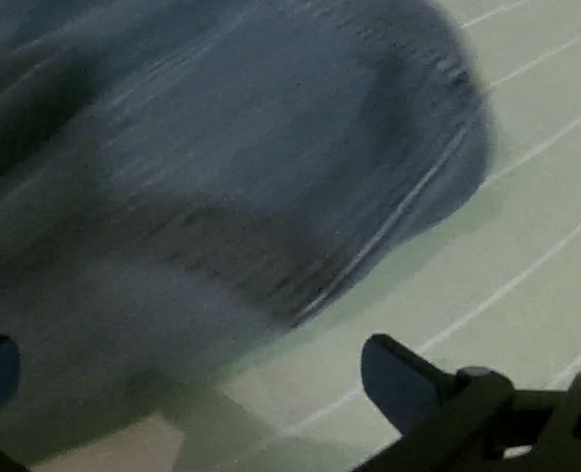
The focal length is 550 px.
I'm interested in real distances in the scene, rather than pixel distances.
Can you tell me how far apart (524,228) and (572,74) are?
13.0 cm

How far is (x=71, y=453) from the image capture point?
0.181 meters

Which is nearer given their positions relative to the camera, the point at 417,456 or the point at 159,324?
the point at 417,456

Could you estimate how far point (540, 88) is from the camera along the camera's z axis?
291 mm

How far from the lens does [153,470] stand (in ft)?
0.594

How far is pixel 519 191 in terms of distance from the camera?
0.254 m

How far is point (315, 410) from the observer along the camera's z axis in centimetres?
19.7

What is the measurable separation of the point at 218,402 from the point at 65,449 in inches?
2.39

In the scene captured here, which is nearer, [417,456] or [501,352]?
[417,456]

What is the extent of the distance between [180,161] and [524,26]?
0.814 ft

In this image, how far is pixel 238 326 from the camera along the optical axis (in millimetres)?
205

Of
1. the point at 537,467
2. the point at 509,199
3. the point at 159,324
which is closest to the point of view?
the point at 537,467

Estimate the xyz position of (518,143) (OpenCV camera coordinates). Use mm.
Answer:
(122, -46, 269)

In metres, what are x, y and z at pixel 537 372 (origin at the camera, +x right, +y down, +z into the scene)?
(0.104, 0.057, 0.208)

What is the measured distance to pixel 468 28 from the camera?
0.315 metres

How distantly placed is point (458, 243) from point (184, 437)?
14.1 cm

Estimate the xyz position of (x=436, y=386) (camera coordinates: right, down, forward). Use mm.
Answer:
(28, 28, 98)

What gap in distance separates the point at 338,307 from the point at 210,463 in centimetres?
7.8

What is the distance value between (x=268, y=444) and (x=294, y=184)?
0.340 feet

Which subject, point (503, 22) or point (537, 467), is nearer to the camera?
point (537, 467)

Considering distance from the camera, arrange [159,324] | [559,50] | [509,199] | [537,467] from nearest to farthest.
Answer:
[537,467] → [159,324] → [509,199] → [559,50]

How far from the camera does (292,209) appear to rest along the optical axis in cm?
22.1

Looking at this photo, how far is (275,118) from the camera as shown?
0.237m
